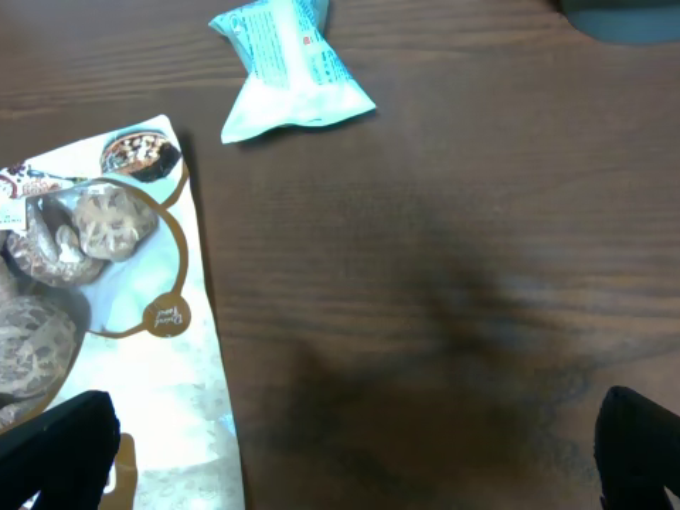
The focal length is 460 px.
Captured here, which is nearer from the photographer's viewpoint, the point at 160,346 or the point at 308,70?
the point at 160,346

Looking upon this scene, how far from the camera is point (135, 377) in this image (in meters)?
0.213

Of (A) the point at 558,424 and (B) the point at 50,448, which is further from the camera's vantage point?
(A) the point at 558,424

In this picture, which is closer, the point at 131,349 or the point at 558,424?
the point at 558,424

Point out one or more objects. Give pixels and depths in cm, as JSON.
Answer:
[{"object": "cookie bag", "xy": [61, 312], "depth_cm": 21.8}, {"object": "teal snack pack", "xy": [289, 64], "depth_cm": 25.8}]

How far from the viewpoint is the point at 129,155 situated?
0.851 ft

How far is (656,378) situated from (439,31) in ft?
0.772

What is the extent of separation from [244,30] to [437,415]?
23.9 centimetres

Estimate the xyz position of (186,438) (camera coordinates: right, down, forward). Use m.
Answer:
(-0.067, 0.080, 0.198)

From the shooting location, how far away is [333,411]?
199 mm

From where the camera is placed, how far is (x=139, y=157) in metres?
0.259

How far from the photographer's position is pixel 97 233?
23.4 cm

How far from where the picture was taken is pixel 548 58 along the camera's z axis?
0.271m

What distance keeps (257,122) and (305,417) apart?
0.517 feet

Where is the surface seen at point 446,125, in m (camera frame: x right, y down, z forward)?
(0.060, -0.073, 0.261)

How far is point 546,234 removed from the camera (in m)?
0.220

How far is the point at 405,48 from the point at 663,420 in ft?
0.910

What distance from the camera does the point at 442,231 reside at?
23.0 centimetres
